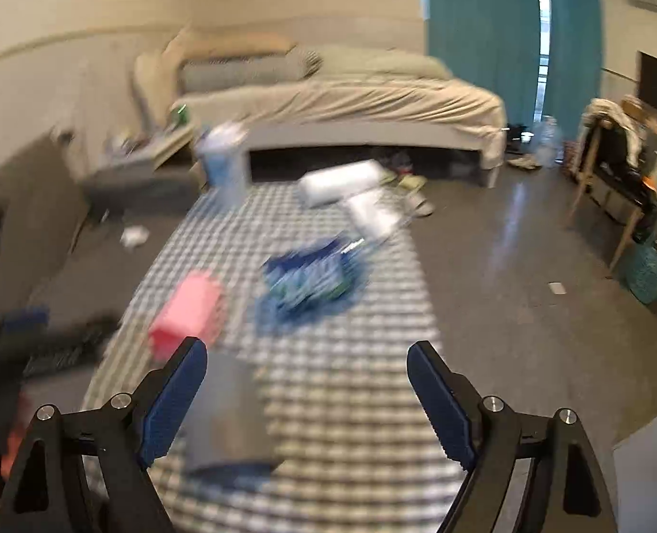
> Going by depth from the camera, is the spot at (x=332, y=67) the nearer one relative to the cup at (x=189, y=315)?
nope
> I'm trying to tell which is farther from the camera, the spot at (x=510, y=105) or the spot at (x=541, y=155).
the spot at (x=510, y=105)
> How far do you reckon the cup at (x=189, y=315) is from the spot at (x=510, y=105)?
12.5 feet
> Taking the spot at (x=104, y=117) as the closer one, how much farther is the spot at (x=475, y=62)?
4.3 feet
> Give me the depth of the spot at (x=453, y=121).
4.6 feet
